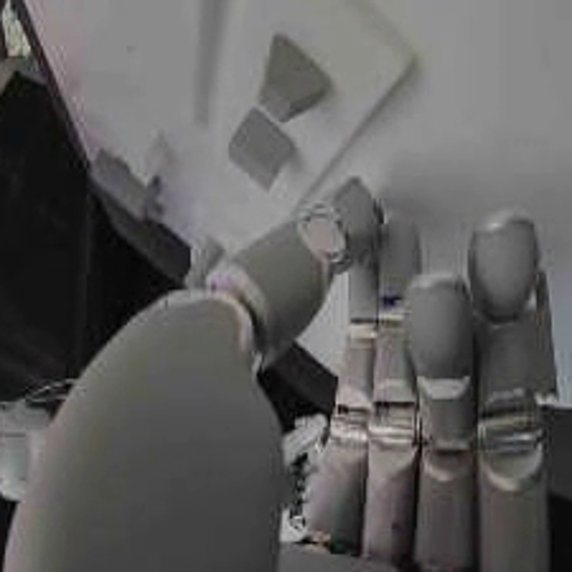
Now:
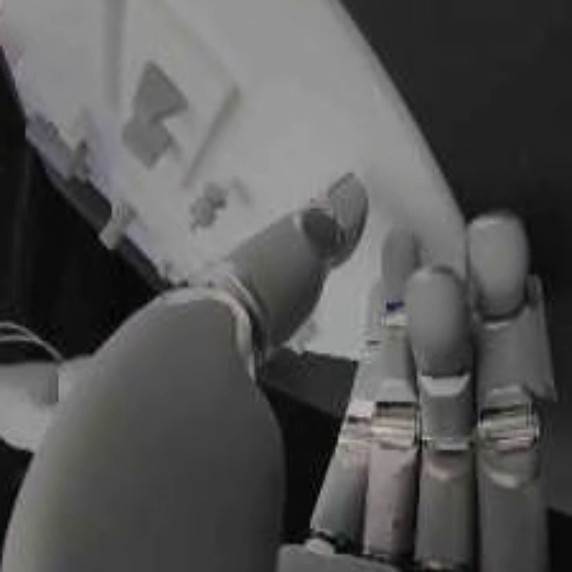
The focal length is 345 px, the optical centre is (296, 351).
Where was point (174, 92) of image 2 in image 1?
[317, 74]
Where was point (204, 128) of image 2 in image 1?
[352, 123]
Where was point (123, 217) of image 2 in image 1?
[207, 260]
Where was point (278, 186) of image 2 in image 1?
[446, 197]
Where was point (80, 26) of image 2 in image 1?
[164, 14]
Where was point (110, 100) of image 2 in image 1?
[200, 113]
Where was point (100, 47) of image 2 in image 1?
[195, 35]
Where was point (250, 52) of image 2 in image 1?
[442, 8]
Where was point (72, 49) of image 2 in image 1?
[150, 53]
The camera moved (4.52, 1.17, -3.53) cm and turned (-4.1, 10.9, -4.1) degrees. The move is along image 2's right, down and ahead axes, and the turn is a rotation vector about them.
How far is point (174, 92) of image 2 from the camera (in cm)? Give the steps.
Match in image 1: (317, 74)
Lens distortion: too large to triangulate
Depth ≈ 12.5 cm
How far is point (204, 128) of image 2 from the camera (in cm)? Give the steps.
Match in image 1: (352, 123)
Lens distortion: too large to triangulate
Depth ≈ 13.9 cm
